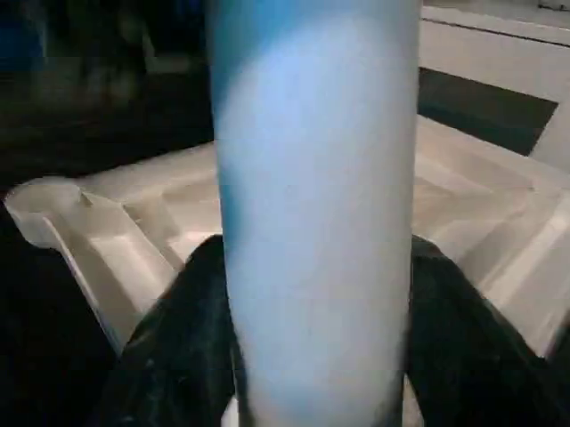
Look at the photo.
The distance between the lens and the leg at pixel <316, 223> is 0.064 m.
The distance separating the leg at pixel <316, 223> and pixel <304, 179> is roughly 0.008 m.
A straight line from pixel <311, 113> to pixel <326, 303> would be 0.036 m long.
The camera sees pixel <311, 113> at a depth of 0.060 m.
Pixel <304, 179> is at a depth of 0.063 m.
